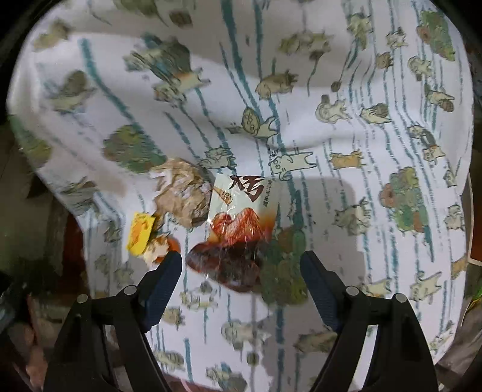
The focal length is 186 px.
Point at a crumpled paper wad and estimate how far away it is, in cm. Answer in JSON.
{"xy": [180, 194], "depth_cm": 16.2}
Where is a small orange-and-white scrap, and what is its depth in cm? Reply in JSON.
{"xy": [161, 246], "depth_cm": 18.8}
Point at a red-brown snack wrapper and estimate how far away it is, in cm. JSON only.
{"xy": [238, 229], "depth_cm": 17.7}
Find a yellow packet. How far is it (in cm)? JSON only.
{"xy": [140, 230], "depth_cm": 21.1}
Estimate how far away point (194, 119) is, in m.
0.14
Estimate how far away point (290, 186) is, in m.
0.19
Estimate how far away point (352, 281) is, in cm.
13.6
